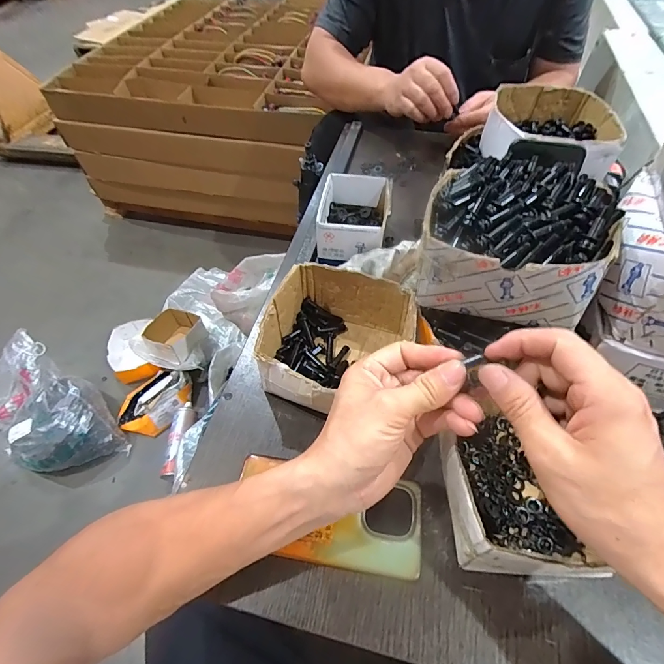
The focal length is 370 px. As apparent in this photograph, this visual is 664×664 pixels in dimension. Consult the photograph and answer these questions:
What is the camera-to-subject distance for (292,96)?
3.700 feet

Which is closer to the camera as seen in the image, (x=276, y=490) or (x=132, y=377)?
(x=276, y=490)

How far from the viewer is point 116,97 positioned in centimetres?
116.4

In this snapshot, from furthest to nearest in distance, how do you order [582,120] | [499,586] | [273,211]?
[273,211]
[582,120]
[499,586]

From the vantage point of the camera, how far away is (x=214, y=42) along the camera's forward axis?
1.39 metres

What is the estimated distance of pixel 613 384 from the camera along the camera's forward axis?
193mm

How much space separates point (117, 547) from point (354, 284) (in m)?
0.31

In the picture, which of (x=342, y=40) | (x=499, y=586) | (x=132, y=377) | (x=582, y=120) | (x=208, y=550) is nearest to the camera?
(x=208, y=550)

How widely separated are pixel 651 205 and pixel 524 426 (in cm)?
24.1

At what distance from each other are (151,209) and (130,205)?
107mm

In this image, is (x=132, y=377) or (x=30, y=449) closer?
(x=30, y=449)

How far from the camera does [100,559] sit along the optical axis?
25.2 centimetres

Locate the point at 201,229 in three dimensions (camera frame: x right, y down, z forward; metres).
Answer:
(-0.543, -0.424, 1.555)

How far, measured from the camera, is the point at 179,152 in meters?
1.29

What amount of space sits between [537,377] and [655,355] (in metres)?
0.17

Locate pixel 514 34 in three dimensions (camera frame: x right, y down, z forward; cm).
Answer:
(36.0, -58.4, 73.5)

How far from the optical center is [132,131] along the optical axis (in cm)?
125.0

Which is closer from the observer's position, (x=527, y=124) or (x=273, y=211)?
(x=527, y=124)

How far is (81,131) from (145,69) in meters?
0.30

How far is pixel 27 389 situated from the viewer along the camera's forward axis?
90.4cm

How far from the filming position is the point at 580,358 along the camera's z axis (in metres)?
0.20

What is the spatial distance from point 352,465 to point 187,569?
13.0 centimetres

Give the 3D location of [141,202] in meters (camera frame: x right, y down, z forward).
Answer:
(-0.751, -0.510, 1.474)
